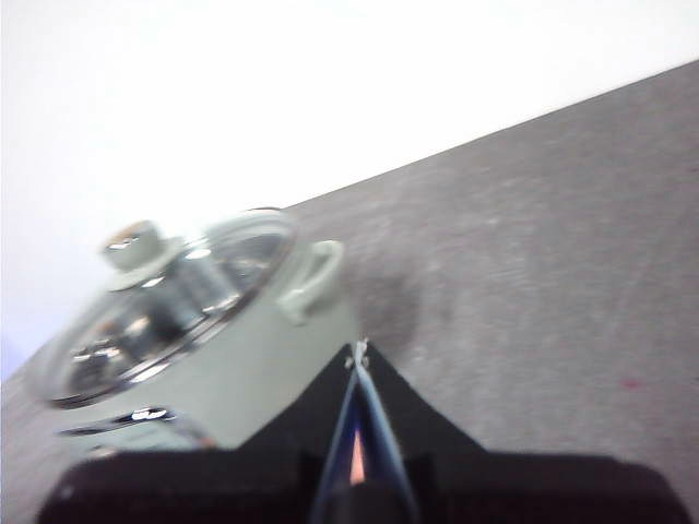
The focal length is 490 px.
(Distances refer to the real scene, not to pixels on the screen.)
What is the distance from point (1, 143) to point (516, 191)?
0.949 m

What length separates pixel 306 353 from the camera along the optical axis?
1.156 feet

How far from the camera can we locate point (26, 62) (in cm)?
84.8

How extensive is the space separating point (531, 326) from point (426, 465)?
343mm

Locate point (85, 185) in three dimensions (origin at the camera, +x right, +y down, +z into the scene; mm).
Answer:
(-536, -149, 975)

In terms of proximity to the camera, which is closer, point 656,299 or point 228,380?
point 228,380

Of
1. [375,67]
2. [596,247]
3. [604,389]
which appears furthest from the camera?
[375,67]

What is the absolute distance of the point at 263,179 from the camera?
2.980ft

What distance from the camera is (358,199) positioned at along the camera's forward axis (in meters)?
0.794

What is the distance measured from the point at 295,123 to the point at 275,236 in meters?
0.448

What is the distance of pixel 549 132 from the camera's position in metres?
0.668

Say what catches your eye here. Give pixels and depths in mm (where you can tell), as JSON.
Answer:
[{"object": "egg", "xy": [356, 457]}, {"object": "pot", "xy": [217, 360], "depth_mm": 313}, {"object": "lid", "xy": [165, 294], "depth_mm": 403}]

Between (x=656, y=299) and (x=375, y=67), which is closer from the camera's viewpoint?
(x=656, y=299)

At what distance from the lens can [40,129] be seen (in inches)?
36.06

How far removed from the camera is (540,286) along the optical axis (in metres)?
0.417

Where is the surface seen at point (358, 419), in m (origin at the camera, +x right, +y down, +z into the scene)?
(0.000, 0.037, 0.116)

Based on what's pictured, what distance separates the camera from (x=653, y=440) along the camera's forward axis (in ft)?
0.884

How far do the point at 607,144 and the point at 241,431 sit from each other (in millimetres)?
498
